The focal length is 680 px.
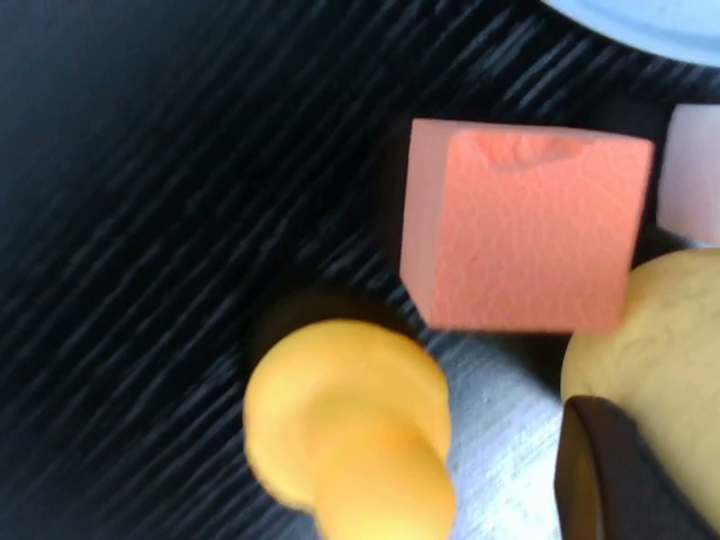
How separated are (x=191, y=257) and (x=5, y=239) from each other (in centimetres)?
4.3

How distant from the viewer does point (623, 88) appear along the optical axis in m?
0.168

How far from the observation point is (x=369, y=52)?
0.530 feet

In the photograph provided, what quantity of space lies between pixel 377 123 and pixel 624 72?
6.1 cm

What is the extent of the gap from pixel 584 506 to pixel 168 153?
4.65 inches

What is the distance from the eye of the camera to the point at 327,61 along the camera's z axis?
0.529ft

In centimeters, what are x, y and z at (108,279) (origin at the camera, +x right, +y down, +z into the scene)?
(-6.2, 0.1, 16.8)

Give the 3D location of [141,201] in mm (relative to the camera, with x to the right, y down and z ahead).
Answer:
(-53, -18, 165)

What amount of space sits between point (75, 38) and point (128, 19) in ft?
0.042

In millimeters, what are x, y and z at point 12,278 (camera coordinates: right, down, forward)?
(-84, 0, 165)

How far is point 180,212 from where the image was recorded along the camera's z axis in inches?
6.52

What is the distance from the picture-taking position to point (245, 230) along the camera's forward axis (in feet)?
0.550

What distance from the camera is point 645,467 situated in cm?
9.1

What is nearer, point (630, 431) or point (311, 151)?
point (630, 431)

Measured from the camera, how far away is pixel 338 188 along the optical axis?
6.58 inches

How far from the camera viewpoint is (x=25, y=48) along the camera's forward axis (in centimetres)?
15.6

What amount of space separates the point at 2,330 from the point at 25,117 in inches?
2.02

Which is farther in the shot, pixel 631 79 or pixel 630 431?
pixel 631 79

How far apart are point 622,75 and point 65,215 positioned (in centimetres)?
13.8

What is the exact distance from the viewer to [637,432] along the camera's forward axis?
4.08 inches
